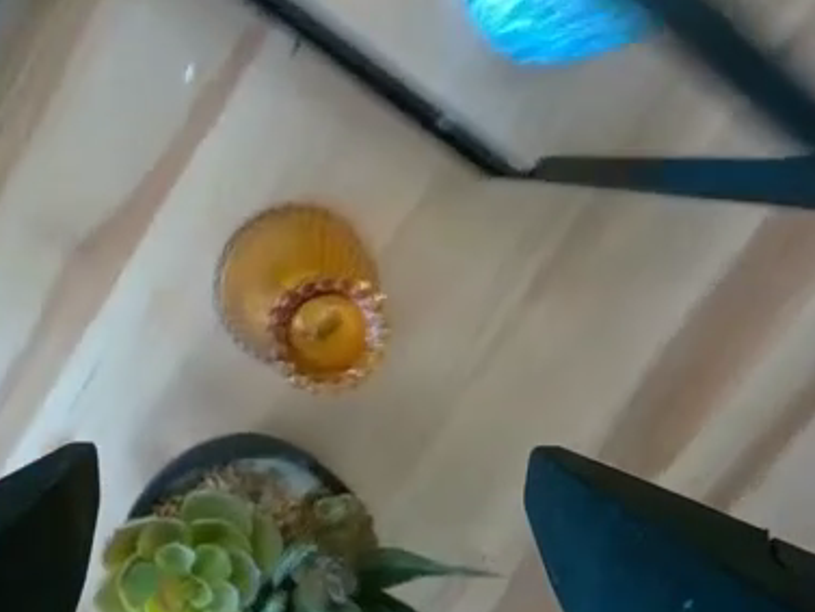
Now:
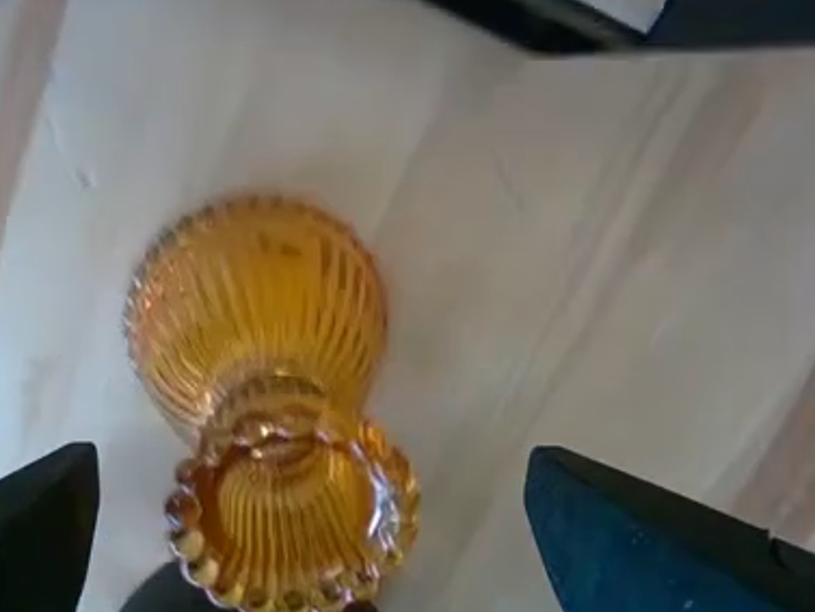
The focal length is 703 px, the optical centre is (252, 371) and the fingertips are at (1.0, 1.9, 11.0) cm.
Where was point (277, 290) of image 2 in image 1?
[318, 252]
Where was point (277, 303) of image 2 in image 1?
[316, 258]
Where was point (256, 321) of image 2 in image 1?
[304, 265]
